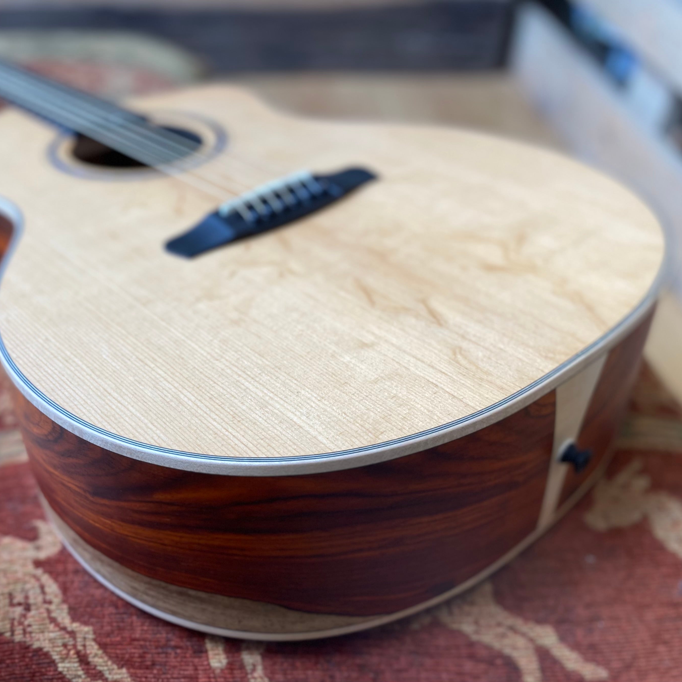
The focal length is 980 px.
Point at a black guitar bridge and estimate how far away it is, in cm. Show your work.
Location: (266, 208)
Opposite edges: (168, 248), (366, 170)
Size in the image = sqrt((366 - 168)^2 + (248 - 170)^2) = 213 px
Actual size: about 14.0 cm
Distance = focal length * actual size / size in the image = 980 * 14.0 / 213 = 64.4 cm
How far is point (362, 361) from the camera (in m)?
0.525
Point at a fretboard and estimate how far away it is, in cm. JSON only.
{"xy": [38, 94], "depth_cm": 85.2}
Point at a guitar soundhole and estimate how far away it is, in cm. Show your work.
Location: (120, 159)
Opposite edges: (73, 155), (201, 143)
Size in the image = sqrt((201 - 73)^2 + (155 - 143)^2) = 129 px
Actual size: about 10.8 cm
Distance = focal length * actual size / size in the image = 980 * 10.8 / 129 = 82.0 cm
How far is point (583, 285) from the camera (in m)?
0.571
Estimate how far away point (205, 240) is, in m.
0.619
